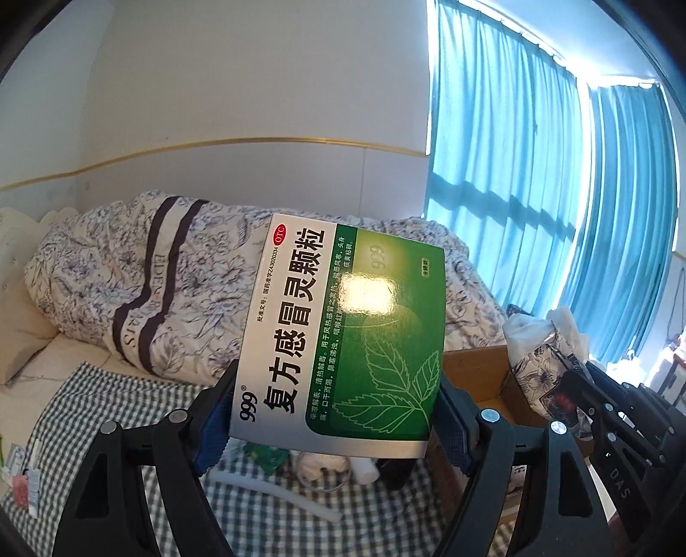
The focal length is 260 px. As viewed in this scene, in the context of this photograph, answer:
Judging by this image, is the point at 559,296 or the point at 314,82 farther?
the point at 559,296

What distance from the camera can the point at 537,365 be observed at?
0.133 m

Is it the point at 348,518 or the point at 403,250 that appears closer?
the point at 403,250

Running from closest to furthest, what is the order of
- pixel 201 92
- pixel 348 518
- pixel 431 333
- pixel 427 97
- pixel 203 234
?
pixel 431 333
pixel 348 518
pixel 203 234
pixel 201 92
pixel 427 97

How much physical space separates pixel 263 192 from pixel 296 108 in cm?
44.1

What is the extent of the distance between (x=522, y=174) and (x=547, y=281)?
909 mm

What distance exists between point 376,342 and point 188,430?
71 mm

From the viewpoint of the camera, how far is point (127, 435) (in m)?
0.058

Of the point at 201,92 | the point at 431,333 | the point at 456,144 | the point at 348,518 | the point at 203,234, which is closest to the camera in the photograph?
the point at 431,333

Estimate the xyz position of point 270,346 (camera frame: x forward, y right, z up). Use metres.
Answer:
(0.090, -0.022, -0.018)

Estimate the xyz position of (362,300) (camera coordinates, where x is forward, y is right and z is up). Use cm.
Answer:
(9.7, 1.1, -0.2)

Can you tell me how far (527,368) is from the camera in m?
0.134

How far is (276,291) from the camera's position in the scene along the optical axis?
0.095 m

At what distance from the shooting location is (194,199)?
0.829 m

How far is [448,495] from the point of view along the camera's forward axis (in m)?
0.269

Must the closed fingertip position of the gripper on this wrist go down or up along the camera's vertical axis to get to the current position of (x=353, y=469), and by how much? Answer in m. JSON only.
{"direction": "down", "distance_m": 0.224}

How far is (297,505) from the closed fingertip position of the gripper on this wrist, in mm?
321

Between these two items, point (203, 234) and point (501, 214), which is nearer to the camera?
point (203, 234)

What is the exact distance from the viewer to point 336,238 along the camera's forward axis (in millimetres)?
103

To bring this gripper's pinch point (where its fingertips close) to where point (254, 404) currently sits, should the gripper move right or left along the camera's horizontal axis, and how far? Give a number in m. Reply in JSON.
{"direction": "left", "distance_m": 0.027}

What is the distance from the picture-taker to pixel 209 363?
483mm

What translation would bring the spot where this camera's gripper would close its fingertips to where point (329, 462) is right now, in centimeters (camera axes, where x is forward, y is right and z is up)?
(20.2, -0.5, -21.2)

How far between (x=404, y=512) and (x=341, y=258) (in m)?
0.391

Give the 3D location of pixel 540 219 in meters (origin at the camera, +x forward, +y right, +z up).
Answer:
(1.398, 1.475, 0.534)

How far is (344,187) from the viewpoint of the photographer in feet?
3.870

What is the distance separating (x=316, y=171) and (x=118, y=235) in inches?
34.72

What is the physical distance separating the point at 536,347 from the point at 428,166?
1.296m
